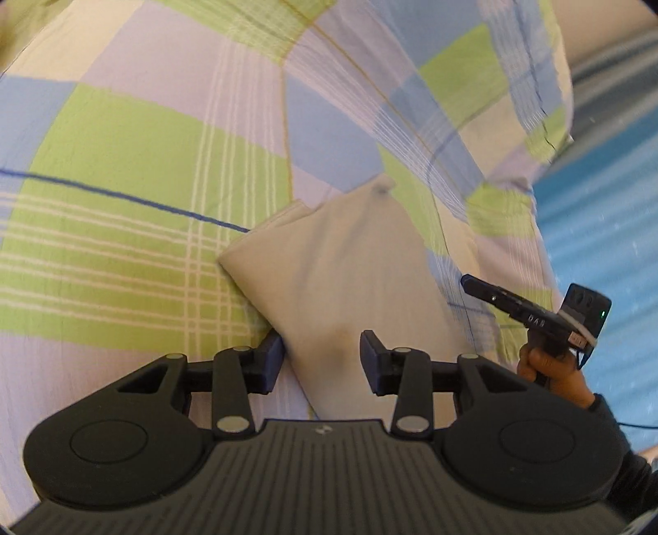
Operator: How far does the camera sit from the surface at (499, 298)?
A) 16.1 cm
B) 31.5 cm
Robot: B) 31.5 cm
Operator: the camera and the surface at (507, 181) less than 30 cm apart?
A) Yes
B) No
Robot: B) No
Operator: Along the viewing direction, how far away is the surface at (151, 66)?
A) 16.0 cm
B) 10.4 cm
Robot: A) 16.0 cm
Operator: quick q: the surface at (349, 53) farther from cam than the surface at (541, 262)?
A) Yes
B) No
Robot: B) No
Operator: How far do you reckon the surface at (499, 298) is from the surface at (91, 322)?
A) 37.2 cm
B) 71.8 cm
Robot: A) 37.2 cm
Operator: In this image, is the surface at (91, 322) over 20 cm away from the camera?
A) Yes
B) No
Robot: B) No
